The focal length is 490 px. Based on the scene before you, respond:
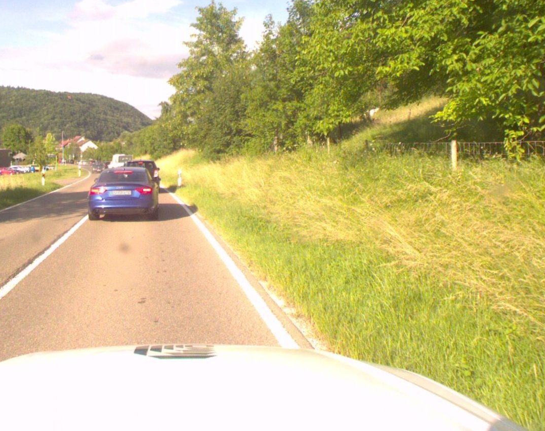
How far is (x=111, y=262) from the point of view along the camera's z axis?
7189 mm

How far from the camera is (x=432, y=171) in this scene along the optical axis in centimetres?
1074

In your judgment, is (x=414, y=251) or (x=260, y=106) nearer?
(x=414, y=251)

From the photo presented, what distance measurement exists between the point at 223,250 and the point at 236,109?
26.5m

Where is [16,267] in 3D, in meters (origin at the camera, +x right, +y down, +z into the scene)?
(-3.67, 0.77, 6.58)

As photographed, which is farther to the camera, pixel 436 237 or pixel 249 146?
pixel 249 146

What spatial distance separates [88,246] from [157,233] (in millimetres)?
1950

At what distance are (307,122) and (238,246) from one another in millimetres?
14422

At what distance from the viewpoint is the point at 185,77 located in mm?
42291

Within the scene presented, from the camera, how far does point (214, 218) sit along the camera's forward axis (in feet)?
39.8

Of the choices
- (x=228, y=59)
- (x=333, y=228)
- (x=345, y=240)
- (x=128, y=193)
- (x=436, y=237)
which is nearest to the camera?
(x=436, y=237)

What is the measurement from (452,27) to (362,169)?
3940mm

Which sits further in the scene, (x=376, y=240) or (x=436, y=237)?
(x=436, y=237)

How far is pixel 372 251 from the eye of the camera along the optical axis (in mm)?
6656

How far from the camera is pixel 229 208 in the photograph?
13.1 m

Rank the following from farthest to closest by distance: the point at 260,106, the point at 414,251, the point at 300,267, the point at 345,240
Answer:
the point at 260,106 → the point at 345,240 → the point at 300,267 → the point at 414,251

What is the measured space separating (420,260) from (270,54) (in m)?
21.2

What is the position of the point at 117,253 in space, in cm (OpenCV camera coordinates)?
(-257, 65, 786)

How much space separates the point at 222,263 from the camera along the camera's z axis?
755 centimetres

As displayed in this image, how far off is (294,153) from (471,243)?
54.3ft

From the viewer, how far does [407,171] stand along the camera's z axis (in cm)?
1102

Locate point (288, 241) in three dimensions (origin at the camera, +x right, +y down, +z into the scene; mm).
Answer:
(194, 431, 8773)

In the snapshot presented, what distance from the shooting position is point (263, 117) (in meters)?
22.8
